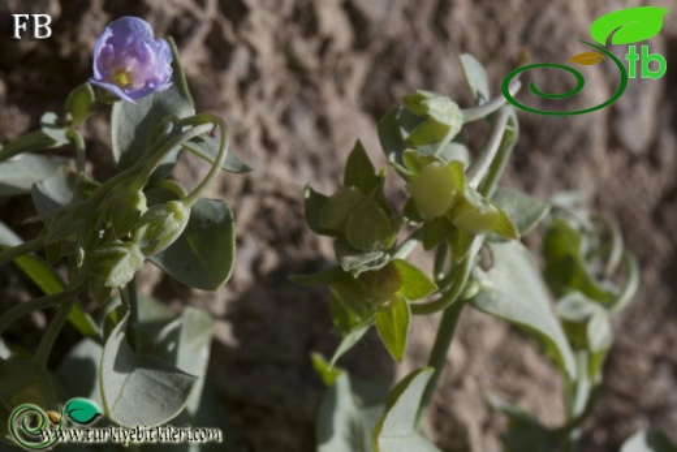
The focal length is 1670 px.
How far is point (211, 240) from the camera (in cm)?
18.0
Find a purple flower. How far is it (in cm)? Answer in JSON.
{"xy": [132, 60], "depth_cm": 17.8}
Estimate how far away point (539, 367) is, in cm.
24.5
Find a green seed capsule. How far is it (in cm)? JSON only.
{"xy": [434, 190], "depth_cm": 17.7}
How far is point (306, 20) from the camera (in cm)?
22.3
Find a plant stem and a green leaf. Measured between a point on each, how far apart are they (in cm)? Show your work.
Plant stem: at (440, 352), depth ≈ 20.0 cm
Green leaf: at (522, 300), depth ≈ 20.2 cm
Offset across the image ≈ 1.2 cm
Depth offset = 20.2 - 20.0 = 0.2 cm
Straight-line distance = √(offset across the image² + depth offset²) = √(1.2² + 0.2²) = 1.2 cm
